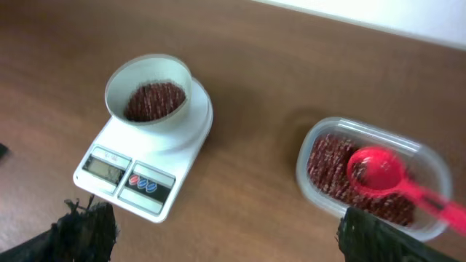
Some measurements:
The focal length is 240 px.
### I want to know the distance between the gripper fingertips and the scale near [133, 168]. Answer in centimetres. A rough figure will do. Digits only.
28

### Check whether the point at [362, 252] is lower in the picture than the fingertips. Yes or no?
yes

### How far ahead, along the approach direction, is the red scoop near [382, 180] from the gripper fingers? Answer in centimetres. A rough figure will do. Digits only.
17

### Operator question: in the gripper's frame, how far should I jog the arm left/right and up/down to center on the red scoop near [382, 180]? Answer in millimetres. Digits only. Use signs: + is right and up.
186, -106

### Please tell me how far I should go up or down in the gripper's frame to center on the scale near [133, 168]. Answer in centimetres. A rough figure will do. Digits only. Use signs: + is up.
-12

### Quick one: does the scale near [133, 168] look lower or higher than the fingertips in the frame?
higher

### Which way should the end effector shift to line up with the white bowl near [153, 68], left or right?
left

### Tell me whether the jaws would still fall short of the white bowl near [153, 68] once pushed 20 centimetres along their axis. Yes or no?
yes

